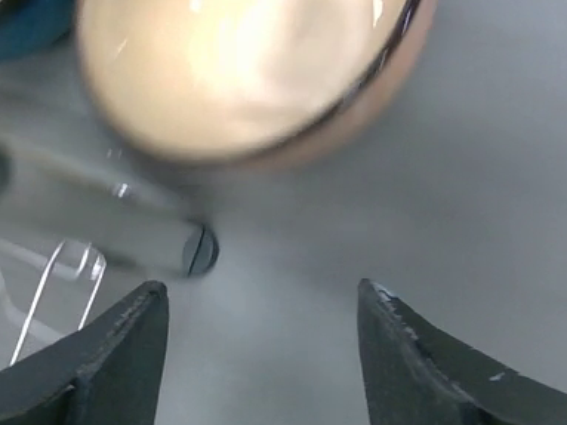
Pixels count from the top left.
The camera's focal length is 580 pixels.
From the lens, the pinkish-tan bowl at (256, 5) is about 0.24 m away.
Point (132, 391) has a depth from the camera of 0.11 m.
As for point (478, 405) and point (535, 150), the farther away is point (535, 150).
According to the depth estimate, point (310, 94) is 0.22 m from the camera.
